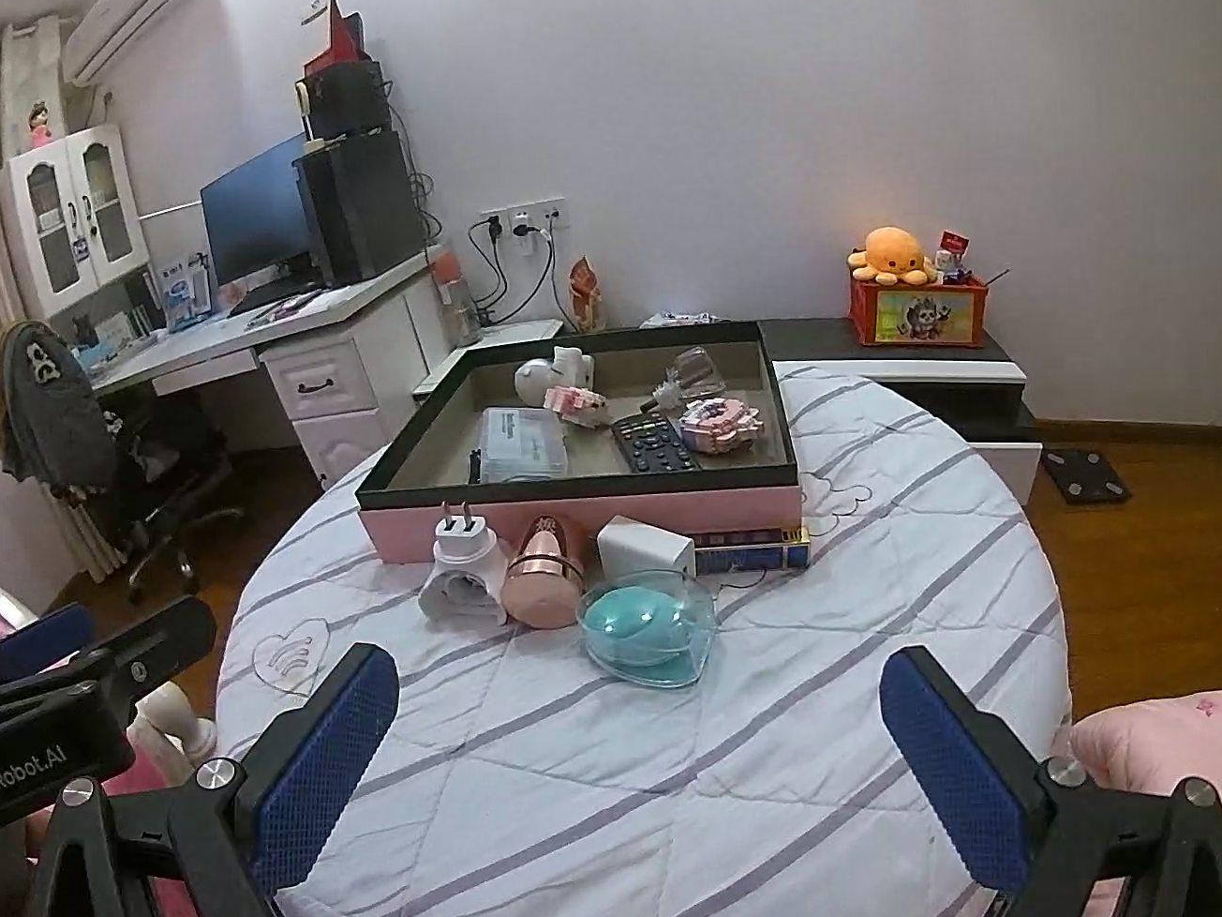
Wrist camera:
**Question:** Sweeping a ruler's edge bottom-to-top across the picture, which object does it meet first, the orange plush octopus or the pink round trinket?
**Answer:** the pink round trinket

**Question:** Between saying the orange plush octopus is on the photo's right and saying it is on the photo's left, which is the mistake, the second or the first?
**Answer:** the second

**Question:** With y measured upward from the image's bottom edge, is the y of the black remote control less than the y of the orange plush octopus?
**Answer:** yes

